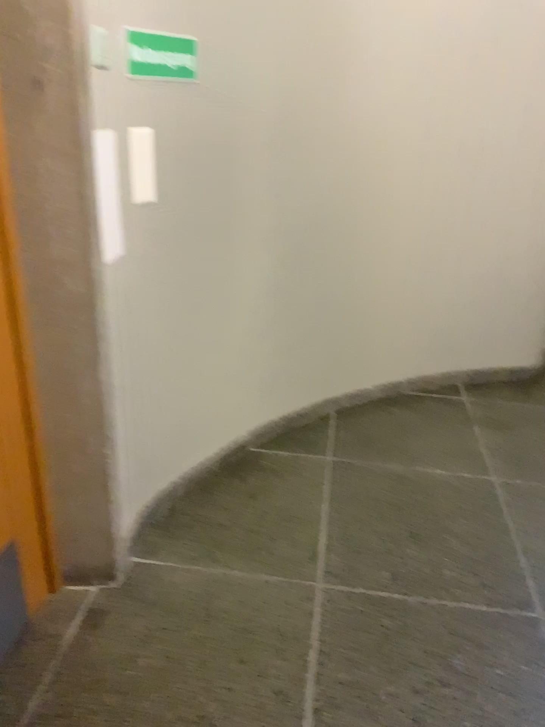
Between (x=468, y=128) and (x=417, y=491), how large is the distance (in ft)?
5.44

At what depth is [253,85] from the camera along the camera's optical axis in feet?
6.70

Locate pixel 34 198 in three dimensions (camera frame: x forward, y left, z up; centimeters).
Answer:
(138, 55, 36)

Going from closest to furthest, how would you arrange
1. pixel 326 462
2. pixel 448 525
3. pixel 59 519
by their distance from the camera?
1. pixel 59 519
2. pixel 448 525
3. pixel 326 462

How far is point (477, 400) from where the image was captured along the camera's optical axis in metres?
3.14

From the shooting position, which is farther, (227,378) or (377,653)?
(227,378)

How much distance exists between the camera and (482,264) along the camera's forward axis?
310 cm

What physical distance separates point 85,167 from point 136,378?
0.75m

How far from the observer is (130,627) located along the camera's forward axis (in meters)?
1.70

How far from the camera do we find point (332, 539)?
208 cm

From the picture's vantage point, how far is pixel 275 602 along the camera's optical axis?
5.94ft

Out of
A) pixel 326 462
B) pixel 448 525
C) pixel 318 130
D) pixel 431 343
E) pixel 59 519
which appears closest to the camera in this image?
pixel 59 519

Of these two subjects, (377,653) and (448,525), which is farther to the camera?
(448,525)

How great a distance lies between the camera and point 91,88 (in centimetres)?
144

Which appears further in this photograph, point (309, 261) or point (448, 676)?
point (309, 261)

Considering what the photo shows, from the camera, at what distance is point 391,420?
9.43ft

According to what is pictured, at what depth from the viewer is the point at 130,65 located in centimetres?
160

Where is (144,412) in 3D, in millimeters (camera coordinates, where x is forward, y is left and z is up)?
(2025, 427, -189)

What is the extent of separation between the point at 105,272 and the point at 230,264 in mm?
636

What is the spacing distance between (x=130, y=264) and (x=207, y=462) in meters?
0.98

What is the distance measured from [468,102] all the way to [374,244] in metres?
0.75

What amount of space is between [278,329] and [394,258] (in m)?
0.72

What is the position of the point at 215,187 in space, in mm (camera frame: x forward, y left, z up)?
(2051, 190, 573)
